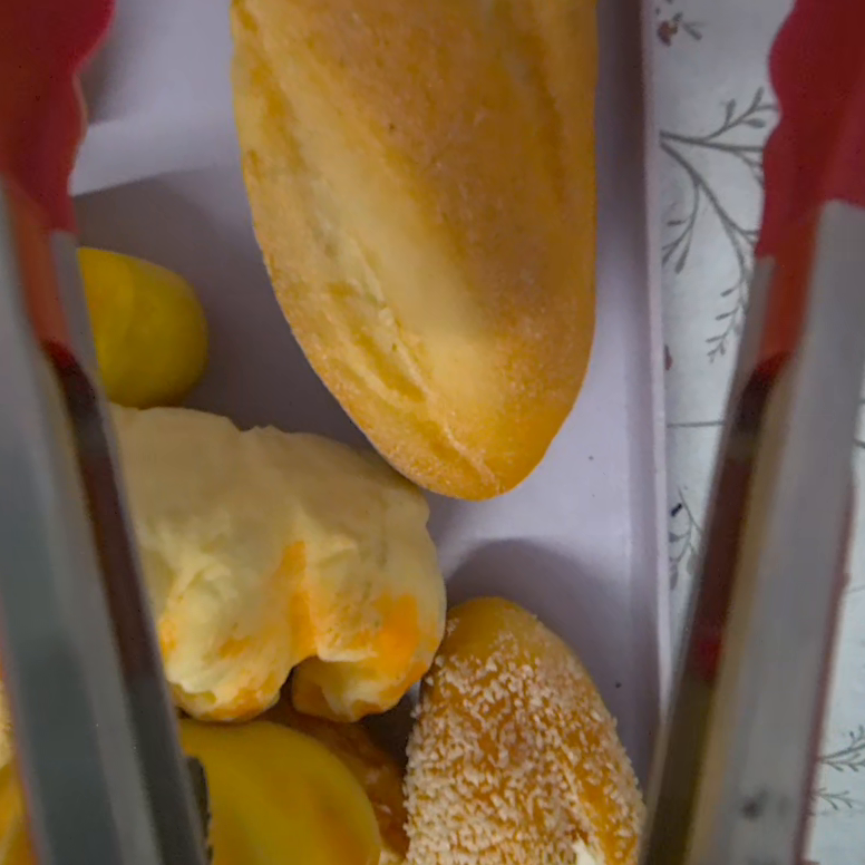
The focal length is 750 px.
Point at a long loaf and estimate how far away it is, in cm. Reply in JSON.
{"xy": [415, 108], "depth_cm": 12.1}
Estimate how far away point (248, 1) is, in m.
0.133
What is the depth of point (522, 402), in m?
0.144
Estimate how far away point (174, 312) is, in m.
0.172
